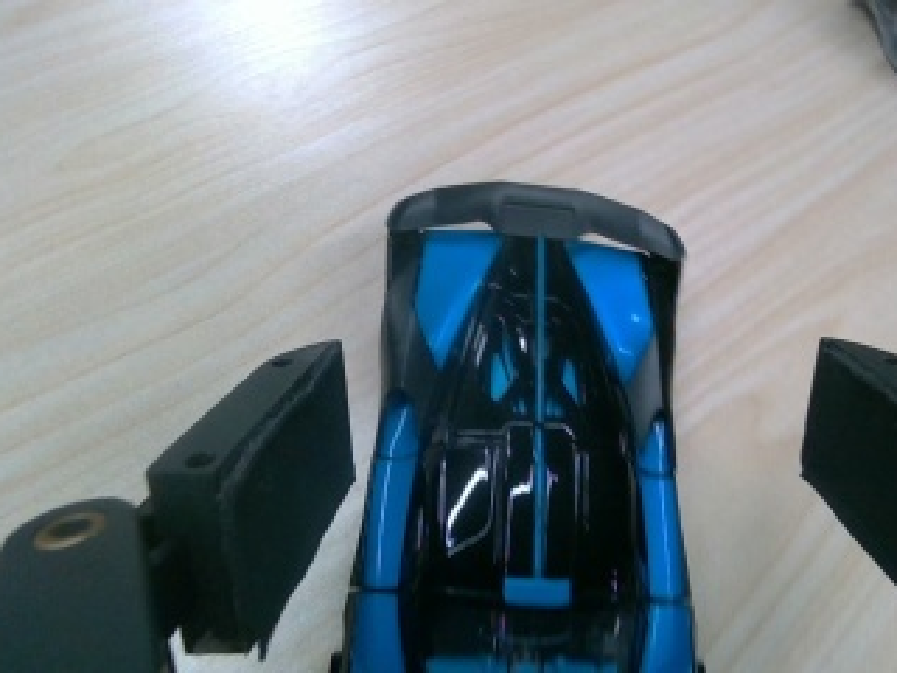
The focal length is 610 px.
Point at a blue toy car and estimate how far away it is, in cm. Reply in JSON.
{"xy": [519, 567], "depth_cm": 11.2}
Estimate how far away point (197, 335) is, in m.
0.149
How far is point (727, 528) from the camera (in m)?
0.148
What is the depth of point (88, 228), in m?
0.158
